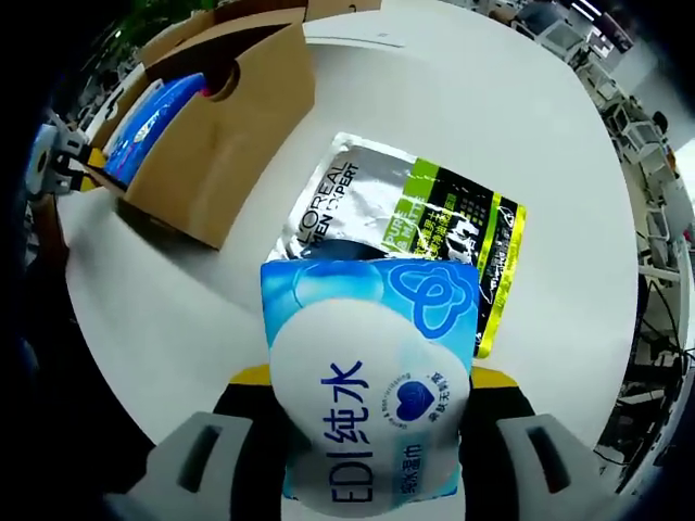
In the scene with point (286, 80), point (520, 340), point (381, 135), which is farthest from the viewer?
point (381, 135)

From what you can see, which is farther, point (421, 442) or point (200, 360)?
point (200, 360)

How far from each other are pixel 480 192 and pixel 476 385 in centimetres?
13.2

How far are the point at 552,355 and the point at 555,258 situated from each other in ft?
0.275

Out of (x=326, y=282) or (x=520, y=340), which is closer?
(x=326, y=282)

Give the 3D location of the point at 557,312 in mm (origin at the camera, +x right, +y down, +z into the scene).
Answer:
(164, 40, 140)

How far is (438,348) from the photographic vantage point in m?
0.073

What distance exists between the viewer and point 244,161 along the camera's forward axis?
0.127m

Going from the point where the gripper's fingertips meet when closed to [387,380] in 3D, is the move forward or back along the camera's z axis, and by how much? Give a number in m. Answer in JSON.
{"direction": "back", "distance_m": 0.057}

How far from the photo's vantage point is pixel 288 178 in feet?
0.514

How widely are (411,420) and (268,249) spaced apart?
0.133 meters

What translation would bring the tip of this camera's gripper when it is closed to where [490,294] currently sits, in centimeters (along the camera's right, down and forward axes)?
(7.3, -3.6, 0.9)

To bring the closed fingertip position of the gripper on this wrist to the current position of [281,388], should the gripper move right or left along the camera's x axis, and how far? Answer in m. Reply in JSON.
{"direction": "left", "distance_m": 0.042}

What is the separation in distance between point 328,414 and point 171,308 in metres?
0.167

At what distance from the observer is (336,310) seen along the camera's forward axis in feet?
0.244

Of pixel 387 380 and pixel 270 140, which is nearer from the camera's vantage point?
pixel 387 380

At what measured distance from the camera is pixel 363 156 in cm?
15.4

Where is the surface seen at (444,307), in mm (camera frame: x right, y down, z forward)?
(29, 15, 78)

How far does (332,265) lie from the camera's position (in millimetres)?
79

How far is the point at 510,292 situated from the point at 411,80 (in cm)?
22.7

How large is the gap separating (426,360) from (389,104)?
0.677 feet

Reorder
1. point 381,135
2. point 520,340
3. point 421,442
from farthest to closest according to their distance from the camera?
point 381,135 → point 520,340 → point 421,442

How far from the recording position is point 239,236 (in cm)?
14.9

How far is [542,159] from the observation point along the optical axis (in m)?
0.168

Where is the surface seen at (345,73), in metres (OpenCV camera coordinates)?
(-0.021, -0.209, 0.183)

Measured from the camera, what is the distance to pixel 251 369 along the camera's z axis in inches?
3.44

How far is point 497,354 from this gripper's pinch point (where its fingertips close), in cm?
8.5
